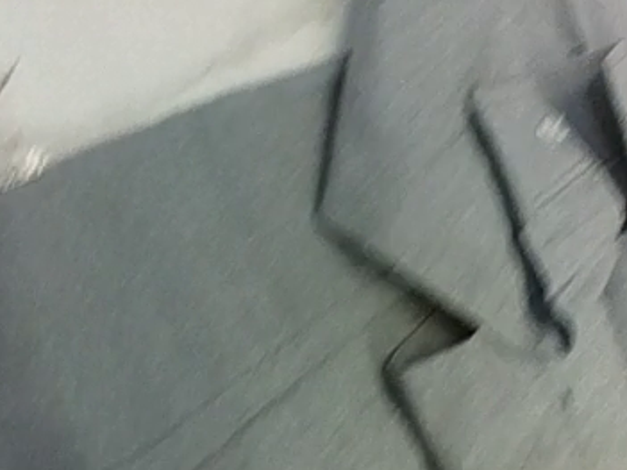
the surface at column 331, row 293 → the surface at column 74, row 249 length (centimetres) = 8.6
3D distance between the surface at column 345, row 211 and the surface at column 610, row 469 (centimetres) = 17.0
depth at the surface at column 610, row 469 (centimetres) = 23.6
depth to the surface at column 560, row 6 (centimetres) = 28.2
